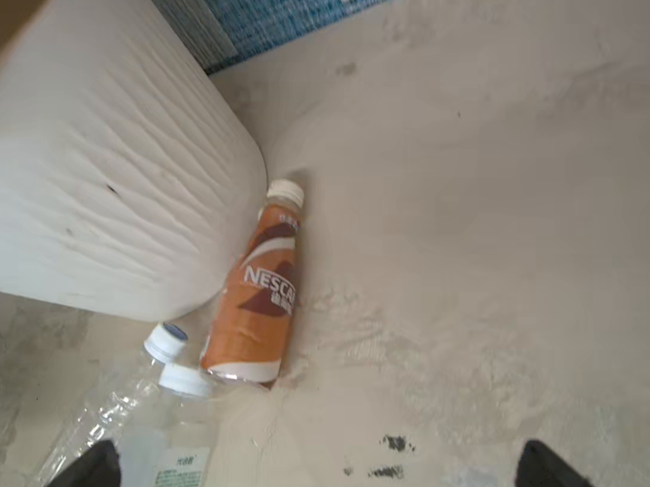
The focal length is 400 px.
### Which half of the frame is the worse place to drop a tool that must not touch the white cap near 183,379, left or right?
[A] right [B] left
[B]

### To centre the white ribbed bin near 79,185 in the photo, should the camera be panned right or left?
[A] right [B] left
[B]

